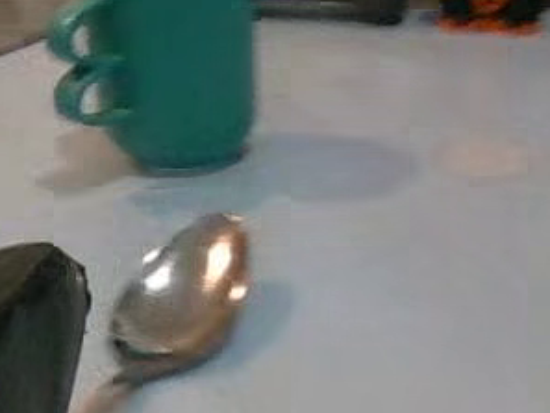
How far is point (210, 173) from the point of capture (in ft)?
1.184

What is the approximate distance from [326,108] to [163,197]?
142mm

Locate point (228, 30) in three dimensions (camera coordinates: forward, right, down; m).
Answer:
(0.333, -0.020, -0.076)

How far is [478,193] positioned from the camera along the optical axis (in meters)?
0.335

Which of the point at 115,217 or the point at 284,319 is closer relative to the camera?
the point at 284,319

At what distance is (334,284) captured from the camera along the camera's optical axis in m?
0.268

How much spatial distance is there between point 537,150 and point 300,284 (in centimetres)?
17.5

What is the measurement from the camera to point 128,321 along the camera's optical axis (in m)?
0.227

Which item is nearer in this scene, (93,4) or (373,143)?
(93,4)

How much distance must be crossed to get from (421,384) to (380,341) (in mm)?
23

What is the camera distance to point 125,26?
32.0 centimetres

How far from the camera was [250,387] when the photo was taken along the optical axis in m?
0.218

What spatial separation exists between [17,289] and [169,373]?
149 mm

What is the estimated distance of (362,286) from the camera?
266 millimetres

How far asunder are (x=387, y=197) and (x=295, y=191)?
0.042m

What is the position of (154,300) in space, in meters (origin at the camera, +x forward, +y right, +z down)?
(0.228, -0.037, 0.029)

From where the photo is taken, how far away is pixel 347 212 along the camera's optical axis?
0.320m

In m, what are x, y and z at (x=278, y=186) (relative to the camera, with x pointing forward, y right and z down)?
(0.345, 0.002, -0.009)

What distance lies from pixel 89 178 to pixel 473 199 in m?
0.177

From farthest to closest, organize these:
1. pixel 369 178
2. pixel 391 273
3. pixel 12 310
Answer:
pixel 369 178 → pixel 391 273 → pixel 12 310

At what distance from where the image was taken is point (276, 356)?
23.1 cm

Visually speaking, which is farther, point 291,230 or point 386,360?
point 291,230

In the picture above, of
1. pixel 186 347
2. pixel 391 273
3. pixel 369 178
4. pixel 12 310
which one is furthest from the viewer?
pixel 369 178
